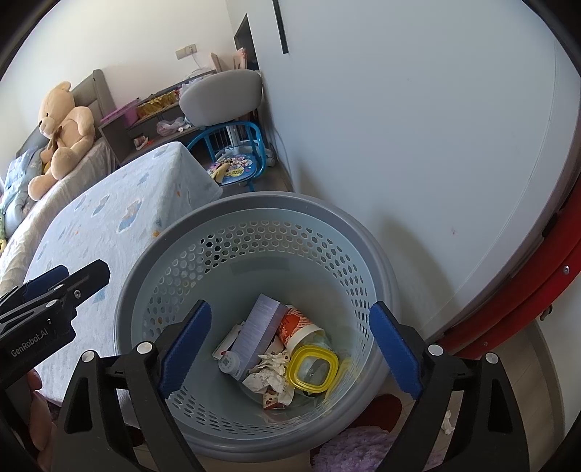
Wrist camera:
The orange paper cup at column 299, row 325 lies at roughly 33.6 cm from the camera.
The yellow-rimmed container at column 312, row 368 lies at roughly 29.0 cm from the camera.
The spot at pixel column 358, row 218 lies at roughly 36.7 cm from the camera.
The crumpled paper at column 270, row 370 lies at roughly 29.8 cm from the camera.
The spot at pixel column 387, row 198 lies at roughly 25.6 cm from the camera.
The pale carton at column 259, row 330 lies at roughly 33.2 cm from the camera.
